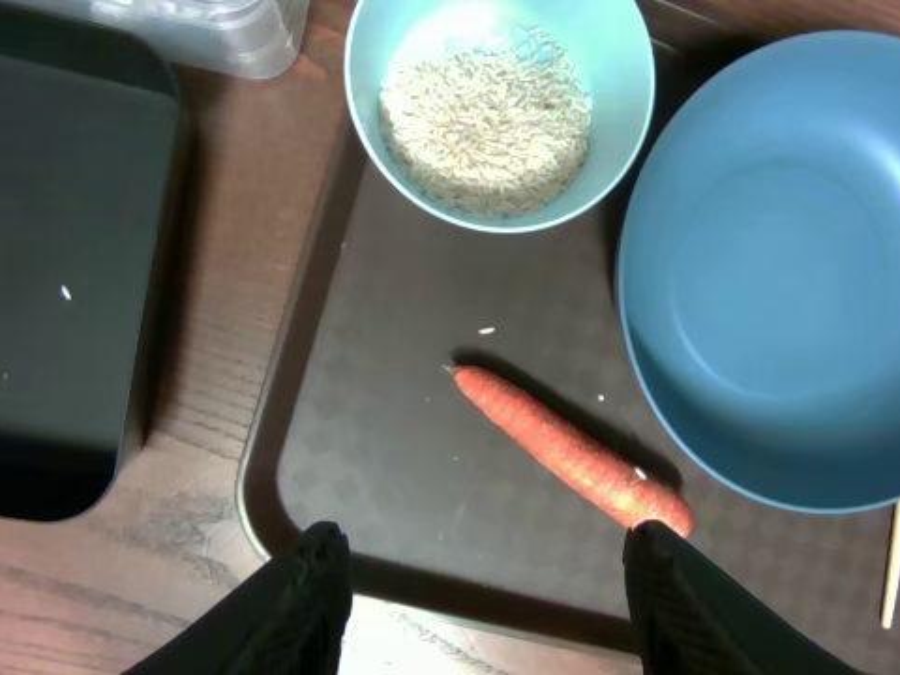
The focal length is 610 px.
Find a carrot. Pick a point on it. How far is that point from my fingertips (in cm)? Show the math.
Where the fingertips would meet: pixel (477, 554), depth ≈ 9.5 cm
Carrot: pixel (638, 499), depth ≈ 26.9 cm
Forward = object depth − fingertip depth = 26.9 − 9.5 = 17.4 cm
Right of the fingertips ≈ 6.9 cm
Down from the fingertips ≈ 3.8 cm
Total distance = √(forward² + right² + down²) = √(17.4² + 6.9² + 3.8²) = 19.1 cm
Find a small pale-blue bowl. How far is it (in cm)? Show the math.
Position in the image: (392, 44)
Edge pixels: (353, 116), (649, 116)
Span in pixels = 649 − 353 = 296 px
Physical span ≈ 11.5 cm
Distance from the camera = focal length × physical span / span in pixels = 610 × 11.5 / 296 = 23.7 cm
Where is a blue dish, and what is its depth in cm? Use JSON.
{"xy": [839, 250], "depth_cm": 30.0}
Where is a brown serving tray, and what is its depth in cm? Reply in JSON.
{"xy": [379, 458], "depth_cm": 28.1}
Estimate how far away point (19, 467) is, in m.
0.261
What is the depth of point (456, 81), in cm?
26.1
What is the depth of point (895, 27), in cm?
30.1
